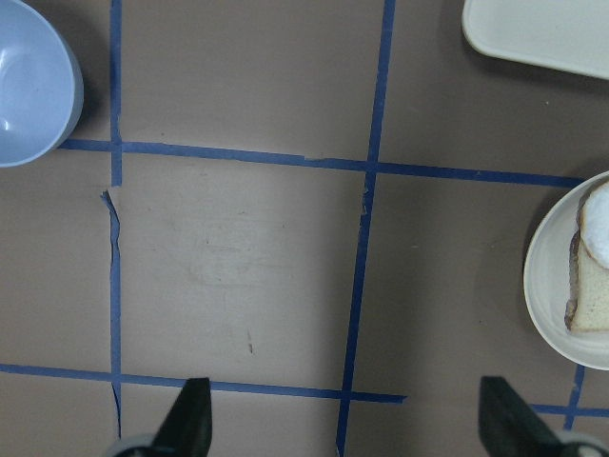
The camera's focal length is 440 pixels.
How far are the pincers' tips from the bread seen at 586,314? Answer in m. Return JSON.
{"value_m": 0.371}
